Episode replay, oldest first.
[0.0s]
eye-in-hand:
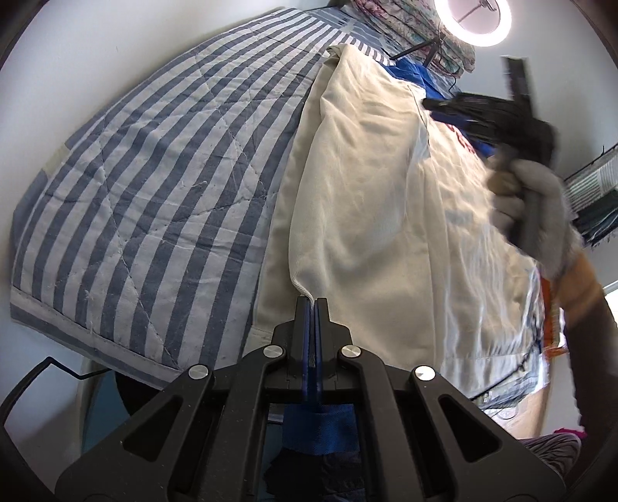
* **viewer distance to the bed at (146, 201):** 12.5cm.
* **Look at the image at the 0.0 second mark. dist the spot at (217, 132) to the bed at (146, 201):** 8.0cm.
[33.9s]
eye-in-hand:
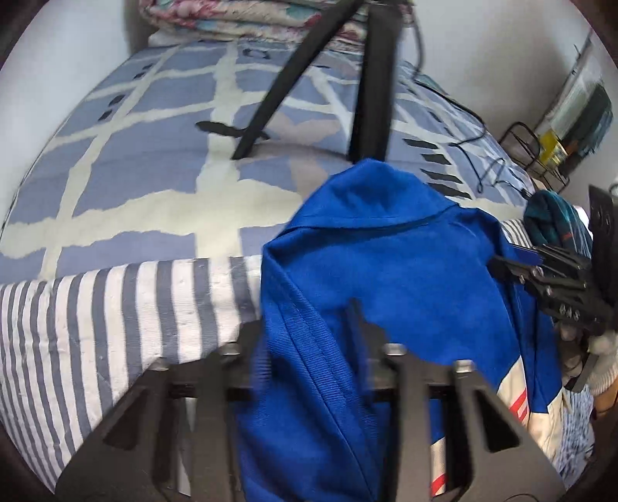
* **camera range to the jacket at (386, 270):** 13.6cm.
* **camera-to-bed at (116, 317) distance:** 8.9cm.
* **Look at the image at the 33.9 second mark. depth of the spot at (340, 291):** 11.7cm.
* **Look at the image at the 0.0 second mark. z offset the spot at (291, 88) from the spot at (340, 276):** 5.5cm.
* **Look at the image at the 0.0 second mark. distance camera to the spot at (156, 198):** 12.9cm.
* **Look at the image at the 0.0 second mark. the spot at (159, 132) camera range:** 14.0cm.
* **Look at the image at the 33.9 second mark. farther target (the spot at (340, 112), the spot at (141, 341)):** The spot at (340, 112).
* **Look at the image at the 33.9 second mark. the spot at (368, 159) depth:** 13.7cm.
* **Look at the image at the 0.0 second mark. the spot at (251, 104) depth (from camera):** 18.9cm.
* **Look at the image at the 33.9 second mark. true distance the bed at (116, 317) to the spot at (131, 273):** 2.6cm.
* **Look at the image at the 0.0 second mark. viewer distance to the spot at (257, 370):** 6.4cm.
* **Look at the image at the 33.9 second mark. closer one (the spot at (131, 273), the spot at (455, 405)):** The spot at (455, 405).
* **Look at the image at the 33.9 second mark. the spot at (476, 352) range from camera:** 12.5cm.
